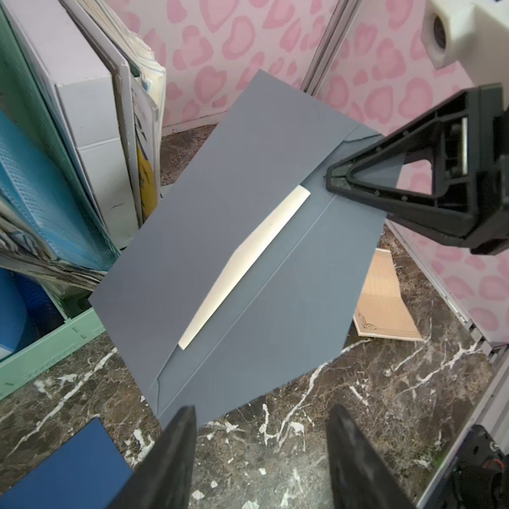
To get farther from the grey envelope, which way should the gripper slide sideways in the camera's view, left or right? right
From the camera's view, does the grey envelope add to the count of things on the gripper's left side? yes
